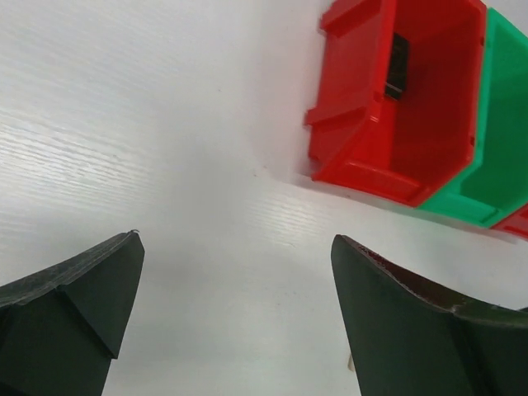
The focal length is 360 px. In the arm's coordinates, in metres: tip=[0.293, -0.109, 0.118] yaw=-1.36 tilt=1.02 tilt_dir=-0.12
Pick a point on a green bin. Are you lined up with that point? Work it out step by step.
Green bin: pixel (500, 183)
Going straight down, the gripper lands at: (165, 232)
Error right in the image ≈ 0.344 m
Error up in the image ≈ 0.048 m
Image right, in the arm's axes = (cos(yaw), sin(yaw)) = (cos(-1.36), sin(-1.36)) = (0.209, -0.978)
Image up, in the arm's axes = (-sin(yaw), cos(yaw)) = (0.978, 0.209)
Move = error right · image right + error up · image up = 0.344 · (0.209, -0.978) + 0.048 · (0.978, 0.209) = (0.119, -0.326) m
Goal = tip + move = (0.293, -0.109) + (0.119, -0.326) = (0.412, -0.435) m
Length of the move = √(0.119² + (-0.326)²) = 0.347 m
Lined up (within 0.02 m)? 0.347 ≥ 0.02, so no
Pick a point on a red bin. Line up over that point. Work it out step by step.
Red bin: pixel (391, 142)
Going straight down, the gripper lands at: (165, 232)
Error right in the image ≈ 0.227 m
Error up in the image ≈ 0.086 m
Image right, in the arm's axes = (cos(yaw), sin(yaw)) = (cos(-1.36), sin(-1.36)) = (0.209, -0.978)
Image up, in the arm's axes = (-sin(yaw), cos(yaw)) = (0.978, 0.209)
Move = error right · image right + error up · image up = 0.227 · (0.209, -0.978) + 0.086 · (0.978, 0.209) = (0.132, -0.204) m
Goal = tip + move = (0.293, -0.109) + (0.132, -0.204) = (0.425, -0.313) m
Length of the move = √(0.132² + (-0.204)²) = 0.243 m
Lined up before the move (within 0.02 m)? 0.243 ≥ 0.02, so no
